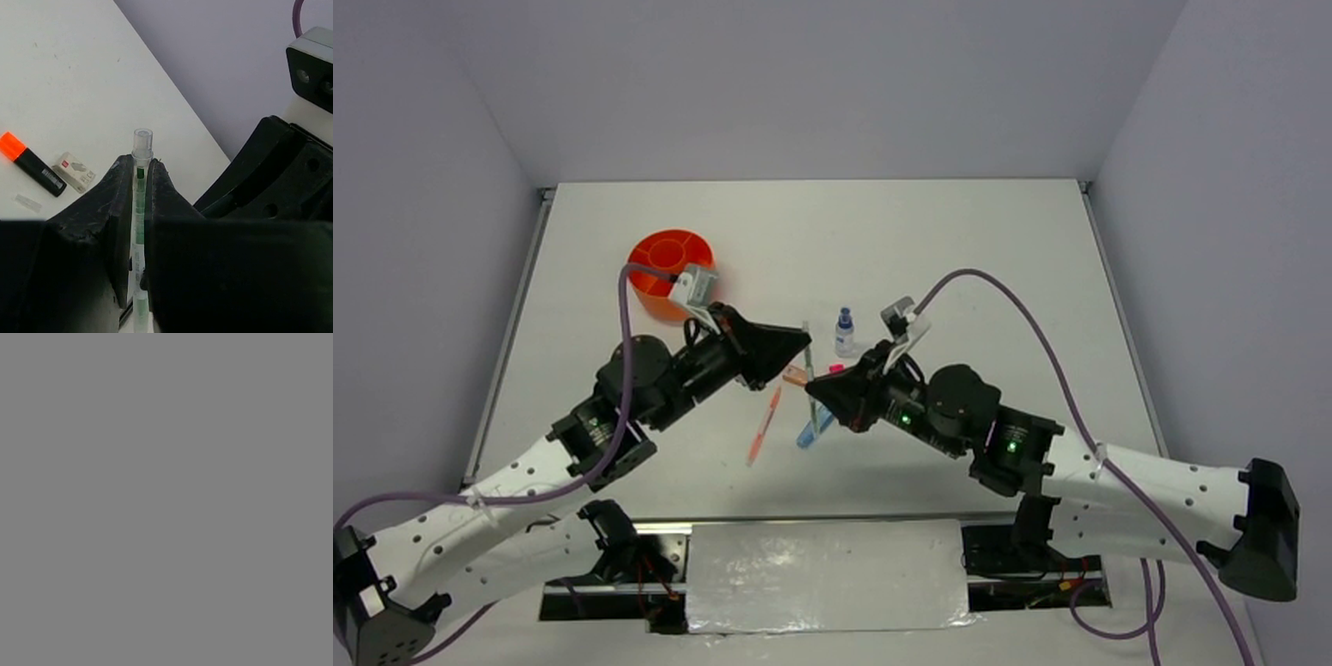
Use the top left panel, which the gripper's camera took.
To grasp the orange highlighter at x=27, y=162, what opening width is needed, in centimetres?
That'd be about 2.6 centimetres.
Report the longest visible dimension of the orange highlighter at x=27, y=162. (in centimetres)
About 10.4 centimetres, I think.
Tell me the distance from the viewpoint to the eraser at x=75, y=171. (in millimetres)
It's about 464 millimetres away.
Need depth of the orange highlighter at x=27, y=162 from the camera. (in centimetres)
It's 42.8 centimetres away.
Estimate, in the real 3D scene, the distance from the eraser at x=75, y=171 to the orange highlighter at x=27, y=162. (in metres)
roughly 0.066 metres
